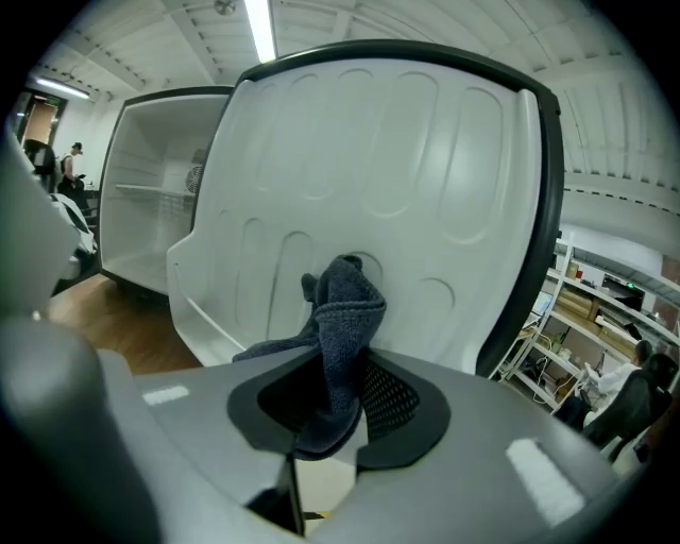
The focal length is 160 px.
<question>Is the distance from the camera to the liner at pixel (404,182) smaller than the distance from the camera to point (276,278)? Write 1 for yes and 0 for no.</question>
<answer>1</answer>
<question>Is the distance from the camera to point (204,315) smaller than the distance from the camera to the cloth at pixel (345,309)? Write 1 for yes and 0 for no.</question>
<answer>0</answer>
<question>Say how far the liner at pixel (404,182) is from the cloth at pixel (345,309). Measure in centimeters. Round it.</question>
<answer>10</answer>
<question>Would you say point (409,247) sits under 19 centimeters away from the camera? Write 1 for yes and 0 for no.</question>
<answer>1</answer>
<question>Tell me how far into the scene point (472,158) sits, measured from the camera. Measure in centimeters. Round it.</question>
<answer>9</answer>
